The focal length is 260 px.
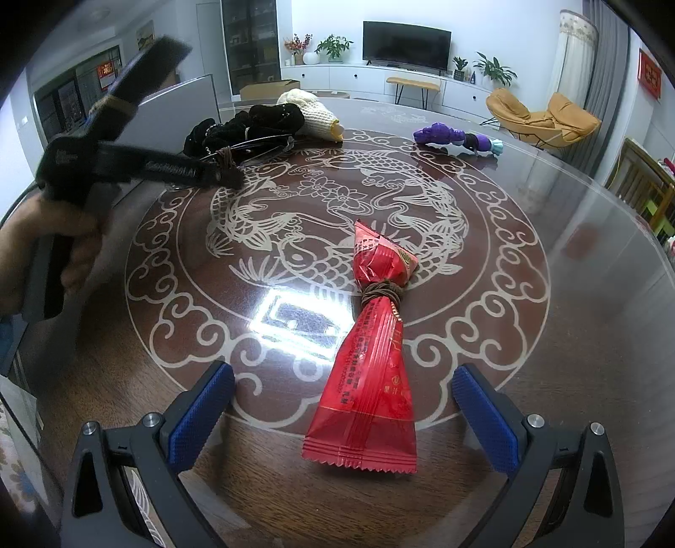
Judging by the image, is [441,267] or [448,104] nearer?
[441,267]

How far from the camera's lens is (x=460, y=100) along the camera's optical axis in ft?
5.879

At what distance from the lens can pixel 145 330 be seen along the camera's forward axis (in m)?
0.127

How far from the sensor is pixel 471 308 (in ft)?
0.451

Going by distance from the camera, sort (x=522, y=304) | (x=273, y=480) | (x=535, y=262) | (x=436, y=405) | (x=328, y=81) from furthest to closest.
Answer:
1. (x=328, y=81)
2. (x=535, y=262)
3. (x=522, y=304)
4. (x=436, y=405)
5. (x=273, y=480)

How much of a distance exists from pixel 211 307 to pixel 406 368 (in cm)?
11.2

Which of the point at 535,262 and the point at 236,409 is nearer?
the point at 236,409

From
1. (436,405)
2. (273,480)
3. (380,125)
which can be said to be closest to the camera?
(273,480)

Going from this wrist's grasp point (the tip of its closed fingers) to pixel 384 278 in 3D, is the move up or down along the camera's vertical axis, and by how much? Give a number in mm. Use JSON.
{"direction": "up", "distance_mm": 41}

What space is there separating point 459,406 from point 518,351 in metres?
0.055

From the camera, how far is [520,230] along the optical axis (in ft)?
0.594

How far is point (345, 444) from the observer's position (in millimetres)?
77

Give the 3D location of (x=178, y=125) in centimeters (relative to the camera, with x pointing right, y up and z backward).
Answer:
(-22.3, 22.4, -25.1)

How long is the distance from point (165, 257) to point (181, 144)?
0.230 m

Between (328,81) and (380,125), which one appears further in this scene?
(328,81)

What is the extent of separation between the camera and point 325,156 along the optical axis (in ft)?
0.797

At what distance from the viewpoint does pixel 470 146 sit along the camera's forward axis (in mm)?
252

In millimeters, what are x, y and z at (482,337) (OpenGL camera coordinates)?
(78, -27, -126)

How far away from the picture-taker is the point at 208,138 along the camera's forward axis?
21.4 cm

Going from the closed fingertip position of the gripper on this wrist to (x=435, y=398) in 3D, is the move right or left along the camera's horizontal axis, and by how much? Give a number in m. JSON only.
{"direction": "right", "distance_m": 0.043}

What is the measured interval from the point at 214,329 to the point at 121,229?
18.5 centimetres

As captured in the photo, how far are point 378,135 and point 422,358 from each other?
28.2 centimetres

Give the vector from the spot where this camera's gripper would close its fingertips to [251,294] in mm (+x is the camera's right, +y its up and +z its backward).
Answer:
(-53, 33, -14)

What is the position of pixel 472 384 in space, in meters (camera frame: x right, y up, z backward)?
(0.053, -0.038, -0.090)

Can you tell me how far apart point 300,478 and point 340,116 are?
1.387ft

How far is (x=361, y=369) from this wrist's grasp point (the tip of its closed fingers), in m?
0.042

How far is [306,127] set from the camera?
0.242 metres
